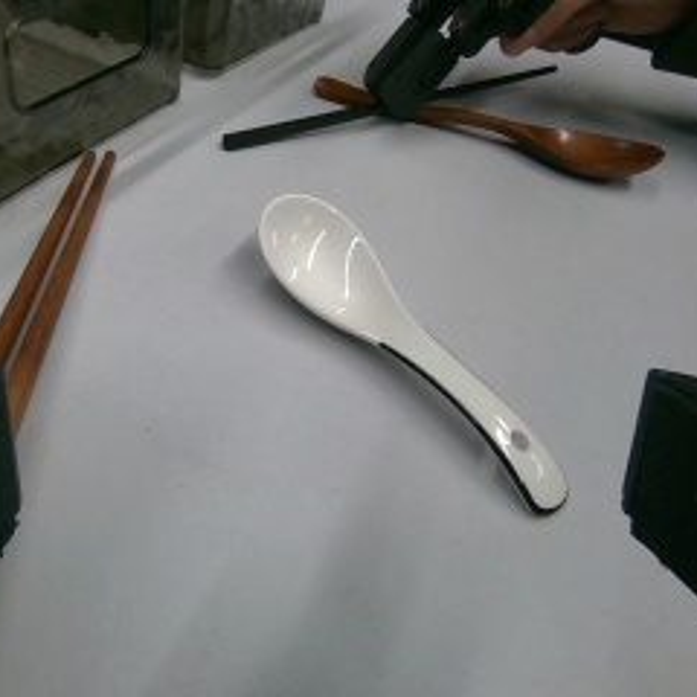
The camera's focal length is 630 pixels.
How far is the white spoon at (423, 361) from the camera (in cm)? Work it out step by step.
Physical size ≈ 13.4 cm
Endpoints: (267, 205), (563, 501)
Size in pixels = sqrt((563 - 267)^2 + (501 - 205)^2) = 419 px
Depth = focal length * physical size / size in pixels = 630 * 13.4 / 419 = 20.1 cm
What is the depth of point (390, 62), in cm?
32.1
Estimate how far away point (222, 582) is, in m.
0.152
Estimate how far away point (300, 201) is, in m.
0.230
